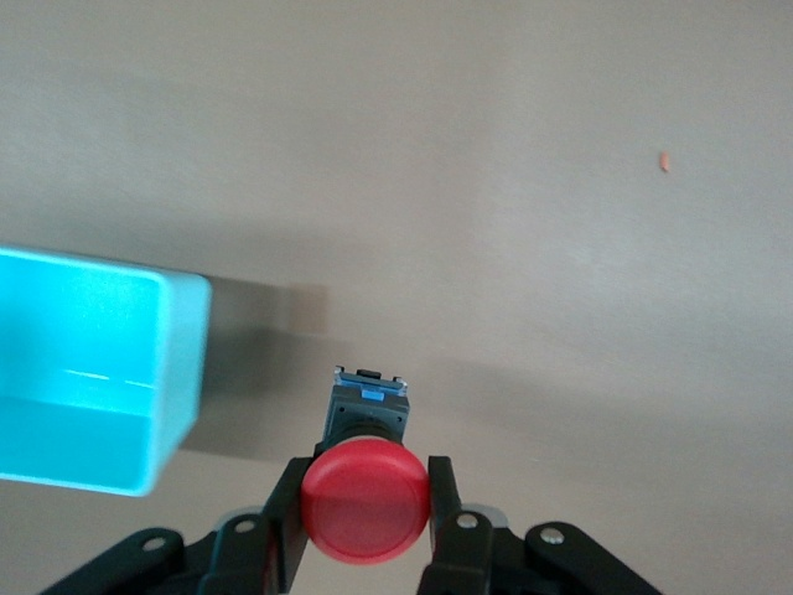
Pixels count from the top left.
width check, the red button vs 0.9 inches: is it wider Answer: Yes
how far away is the red button from the camera in this shot
Don't use digits. Answer: Five inches
